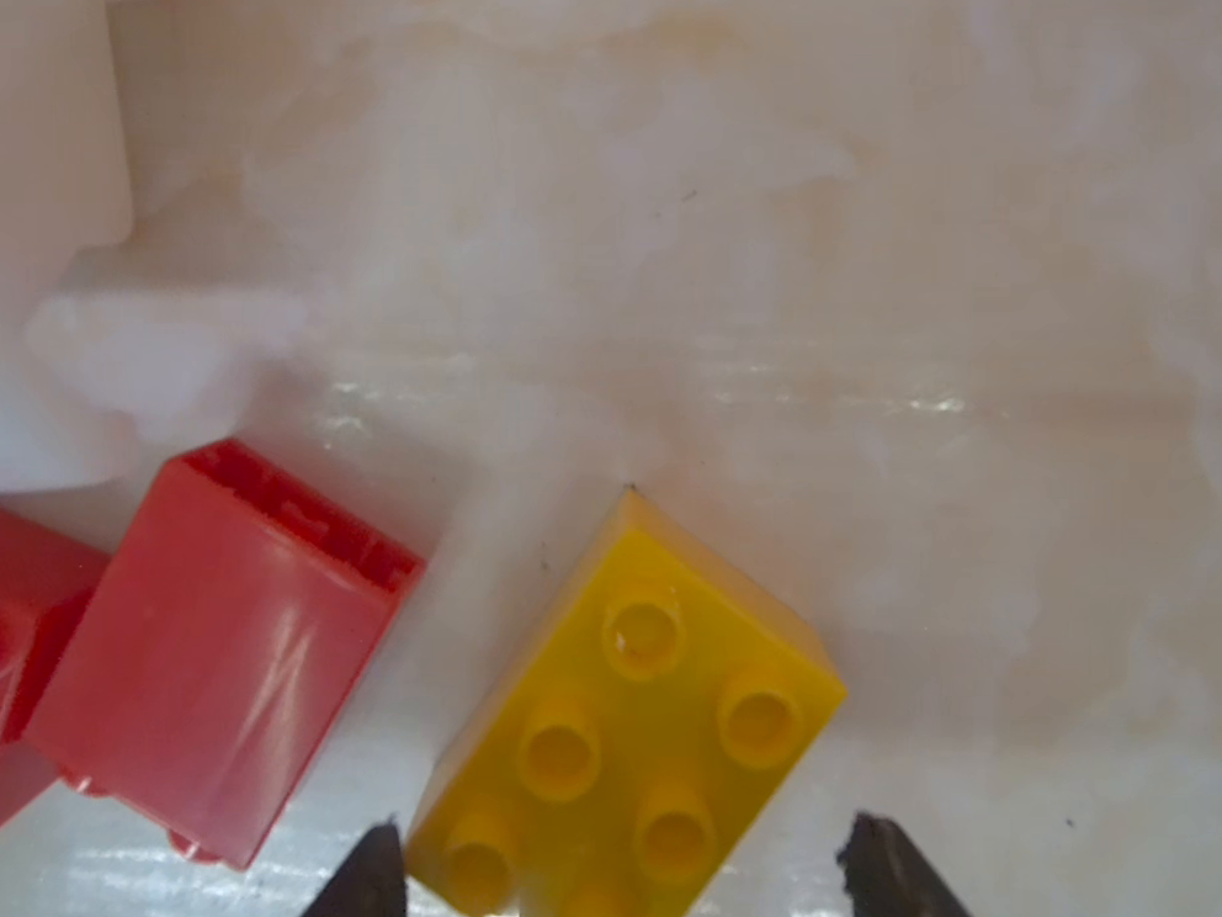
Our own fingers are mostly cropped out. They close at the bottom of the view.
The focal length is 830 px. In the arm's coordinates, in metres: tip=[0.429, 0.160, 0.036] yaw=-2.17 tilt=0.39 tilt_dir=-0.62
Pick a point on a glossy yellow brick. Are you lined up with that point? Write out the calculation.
Glossy yellow brick: pixel (631, 741)
Where the gripper would land: (623, 881)
Error right in the image ≈ 0.001 m
Error up in the image ≈ 0.015 m
Image right, in the arm's axes = (cos(yaw), sin(yaw)) = (cos(-2.17), sin(-2.17)) = (-0.564, -0.826)
Image up, in the arm's axes = (-sin(yaw), cos(yaw)) = (0.826, -0.564)
Move = error right · image right + error up · image up = 0.001 · (-0.564, -0.826) + 0.015 · (0.826, -0.564) = (0.012, -0.009) m
New position = tip + move = (0.429, 0.160) + (0.012, -0.009) = (0.441, 0.151) m
Distance to move = √(0.012² + (-0.009)²) = 0.015 m
Lined up (within 0.02 m)? 0.015 < 0.02, so yes
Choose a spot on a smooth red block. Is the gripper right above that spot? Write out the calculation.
Smooth red block: pixel (214, 664)
Where the gripper would land: (623, 881)
Error right in the image ≈ -0.049 m
Error up in the image ≈ 0.022 m
Image right, in the arm's axes = (cos(yaw), sin(yaw)) = (cos(-2.17), sin(-2.17)) = (-0.564, -0.826)
Image up, in the arm's axes = (-sin(yaw), cos(yaw)) = (0.826, -0.564)
Move = error right · image right + error up · image up = -0.049 · (-0.564, -0.826) + 0.022 · (0.826, -0.564) = (0.046, 0.028) m
New position = tip + move = (0.429, 0.160) + (0.046, 0.028) = (0.475, 0.188) m
Distance to move = √(0.046² + 0.028²) = 0.054 m
Lined up (within 0.02 m)? 0.054 ≥ 0.02, so no
